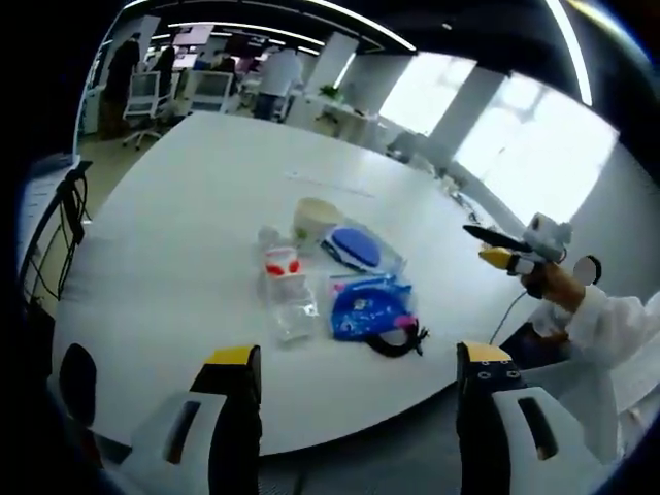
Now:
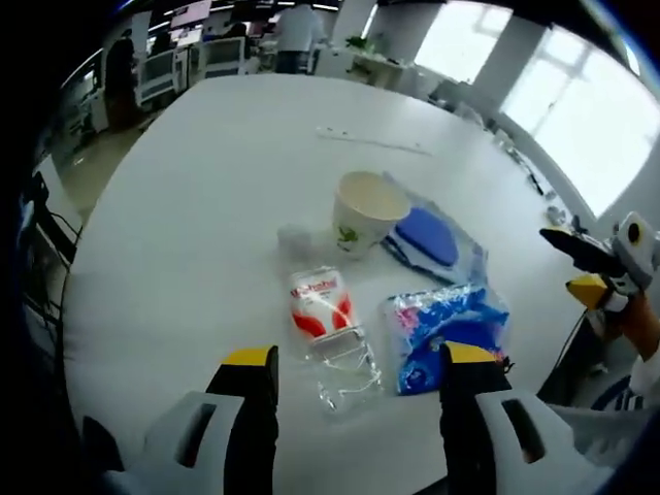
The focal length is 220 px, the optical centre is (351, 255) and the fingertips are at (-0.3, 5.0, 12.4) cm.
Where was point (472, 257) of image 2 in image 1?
[393, 264]
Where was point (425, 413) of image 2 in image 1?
[353, 354]
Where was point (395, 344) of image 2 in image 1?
[330, 303]
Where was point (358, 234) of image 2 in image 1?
[307, 233]
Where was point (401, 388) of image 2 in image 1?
[334, 334]
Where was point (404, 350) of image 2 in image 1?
[338, 310]
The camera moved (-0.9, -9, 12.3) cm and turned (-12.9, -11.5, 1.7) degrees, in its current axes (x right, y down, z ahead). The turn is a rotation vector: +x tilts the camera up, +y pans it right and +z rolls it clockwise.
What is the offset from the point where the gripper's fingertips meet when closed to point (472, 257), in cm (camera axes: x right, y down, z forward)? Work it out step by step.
Same point in image 1: (393, 264)
Lens distortion: large, but it mostly cancels out here
Corrected for the turn = (393, 264) rotated by (12.9, 11.5, -1.7) degrees = (442, 211)
Parallax in y = 211 - 257 = -46 px
Pixels from centre = 211 - 255 = -44 px
Depth = (focal length · move down - pixels from centre · move ahead) / parallax = (220 · (-9) - (-44) · 12.3) / (-46) = (-1980 - (-541.2)) / (-46) = -1438.8 / (-46) = 31.3 cm
Right of the camera ≈ 19.4 cm
Down from the camera ≈ 0.4 cm
From the fingertips = (right, down, depth) - fingertips = (19.4, 0.4, 31.3) - (-0.3, 5.0, 12.4) = (19.7, -4.6, 18.9) cm
Would the fingertips close on that exact spot? no
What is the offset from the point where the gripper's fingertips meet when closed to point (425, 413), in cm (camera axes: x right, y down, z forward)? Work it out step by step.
Same point in image 1: (353, 354)
Lens distortion: too large to triangulate
Depth ≈ 17.7 cm
Right of the camera ≈ 7.8 cm
Down from the camera ≈ 16.6 cm
From the fingertips = (right, down, depth) - fingertips = (7.8, 16.6, 17.7) - (-0.3, 5.0, 12.4) = (8.1, 11.6, 5.3) cm
Would the fingertips close on that exact spot? no
